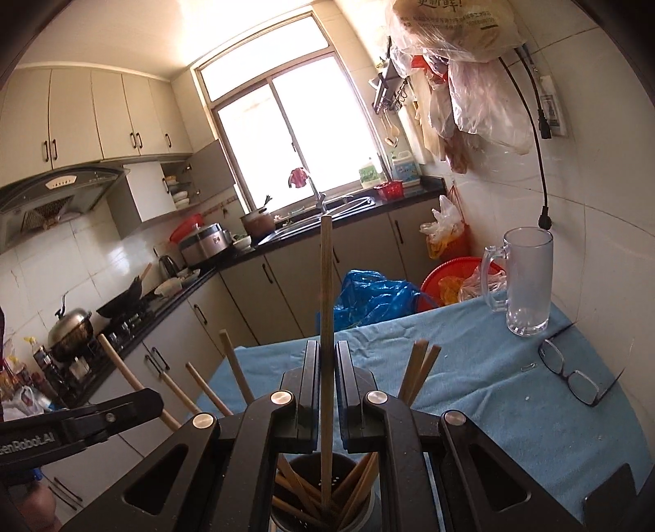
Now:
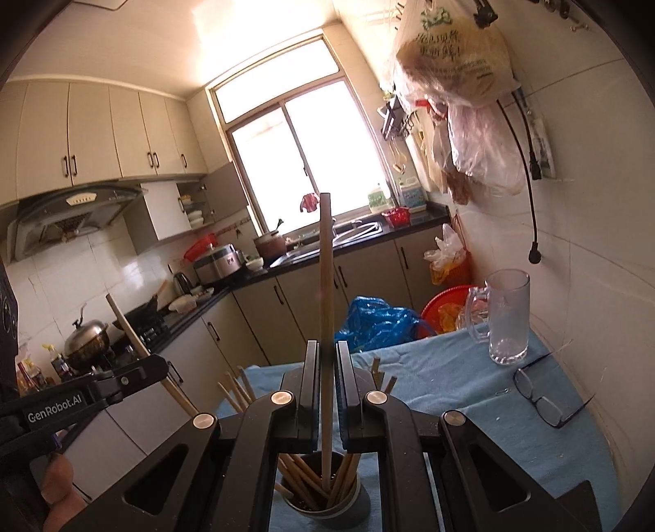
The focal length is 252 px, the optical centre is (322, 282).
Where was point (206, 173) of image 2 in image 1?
[191, 153]
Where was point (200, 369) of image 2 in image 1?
[188, 355]
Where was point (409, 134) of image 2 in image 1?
[402, 106]
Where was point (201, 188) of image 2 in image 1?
[186, 169]
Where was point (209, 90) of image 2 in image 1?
[194, 70]
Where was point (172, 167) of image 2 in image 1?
[156, 147]
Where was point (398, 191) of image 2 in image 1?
[390, 165]
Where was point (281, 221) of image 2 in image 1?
[268, 198]
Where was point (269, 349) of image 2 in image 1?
[258, 328]
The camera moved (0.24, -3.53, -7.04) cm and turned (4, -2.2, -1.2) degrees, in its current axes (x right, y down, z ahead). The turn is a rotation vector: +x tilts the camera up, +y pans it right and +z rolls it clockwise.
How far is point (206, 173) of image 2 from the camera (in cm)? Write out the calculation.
In image 1: (191, 153)
Lens distortion: too large to triangulate
Estimated depth ≈ 188.9 cm
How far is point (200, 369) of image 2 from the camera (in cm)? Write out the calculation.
In image 1: (188, 355)
Lens distortion: too large to triangulate
Estimated depth ≈ 117.3 cm
